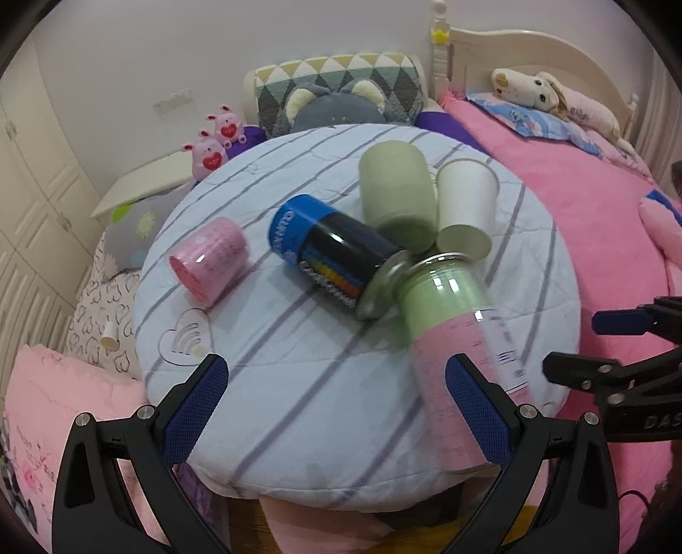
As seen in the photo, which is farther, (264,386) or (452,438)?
(264,386)

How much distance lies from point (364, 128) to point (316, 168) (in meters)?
0.157

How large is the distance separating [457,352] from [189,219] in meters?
0.355

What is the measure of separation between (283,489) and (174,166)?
134.0 centimetres

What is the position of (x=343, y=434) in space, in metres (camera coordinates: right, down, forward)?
(0.006, 0.105, 0.158)

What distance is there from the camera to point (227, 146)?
2.506 ft

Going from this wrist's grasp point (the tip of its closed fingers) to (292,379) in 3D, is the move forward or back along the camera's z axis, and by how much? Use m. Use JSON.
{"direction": "forward", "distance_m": 0.054}

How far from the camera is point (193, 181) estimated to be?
0.886 m

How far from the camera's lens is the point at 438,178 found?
24.1 centimetres

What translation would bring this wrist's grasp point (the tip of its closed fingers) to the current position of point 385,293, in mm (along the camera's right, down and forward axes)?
(35, -25, 46)

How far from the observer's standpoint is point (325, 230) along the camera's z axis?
19.1 cm

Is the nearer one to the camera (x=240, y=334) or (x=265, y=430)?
(x=265, y=430)

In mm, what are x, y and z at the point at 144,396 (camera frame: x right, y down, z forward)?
(-401, 247, 407)

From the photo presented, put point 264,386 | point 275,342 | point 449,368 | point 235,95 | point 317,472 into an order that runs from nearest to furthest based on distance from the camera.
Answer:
1. point 449,368
2. point 317,472
3. point 264,386
4. point 275,342
5. point 235,95

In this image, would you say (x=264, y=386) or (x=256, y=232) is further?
(x=256, y=232)

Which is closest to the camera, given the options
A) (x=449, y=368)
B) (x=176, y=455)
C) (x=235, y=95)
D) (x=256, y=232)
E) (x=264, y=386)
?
(x=176, y=455)

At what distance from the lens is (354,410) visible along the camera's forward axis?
16.7 centimetres

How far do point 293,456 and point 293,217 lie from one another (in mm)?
179

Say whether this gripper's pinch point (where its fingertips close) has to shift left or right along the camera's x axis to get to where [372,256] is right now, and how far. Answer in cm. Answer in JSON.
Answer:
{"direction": "right", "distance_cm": 2.5}

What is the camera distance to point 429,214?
0.206 m

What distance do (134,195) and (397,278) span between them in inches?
51.83

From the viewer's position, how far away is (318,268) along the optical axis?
0.624 feet

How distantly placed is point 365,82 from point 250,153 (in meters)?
0.642

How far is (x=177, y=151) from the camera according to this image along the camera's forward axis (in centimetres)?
113.5

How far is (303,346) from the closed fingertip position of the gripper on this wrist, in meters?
0.075

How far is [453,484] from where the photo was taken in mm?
133

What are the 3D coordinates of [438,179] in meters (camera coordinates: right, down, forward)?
(0.106, -0.102, 0.241)
